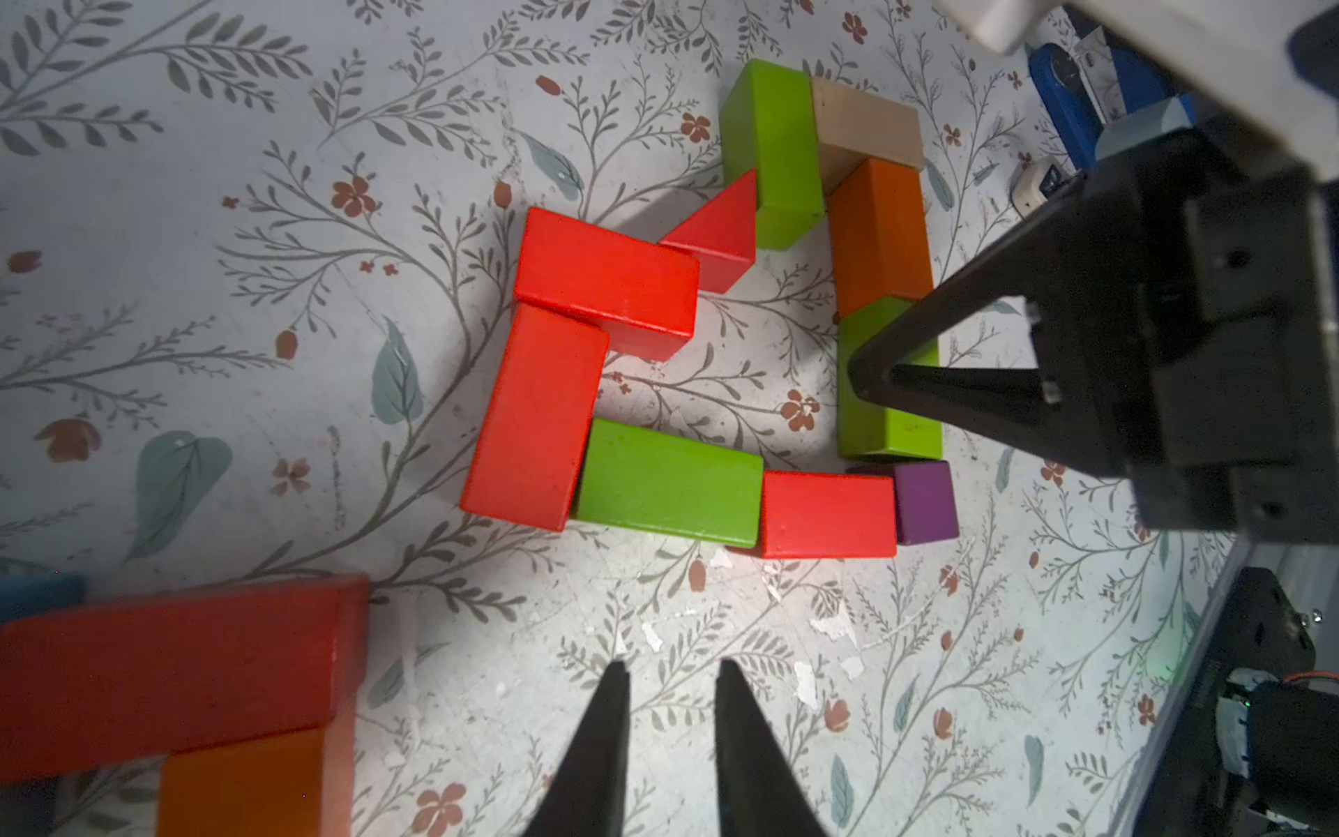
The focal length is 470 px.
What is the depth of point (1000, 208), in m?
0.277
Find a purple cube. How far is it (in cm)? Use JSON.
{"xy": [923, 480], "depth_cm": 18.6}
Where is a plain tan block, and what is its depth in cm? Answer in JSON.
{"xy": [867, 126], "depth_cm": 20.6}
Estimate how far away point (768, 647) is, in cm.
18.2
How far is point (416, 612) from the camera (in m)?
0.144
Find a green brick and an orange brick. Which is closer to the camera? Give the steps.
Green brick: at (662, 483), depth ≈ 14.6 cm
Orange brick: at (876, 210), depth ≈ 20.1 cm
Compare the depths: 14.6 < 20.1
Answer: green brick
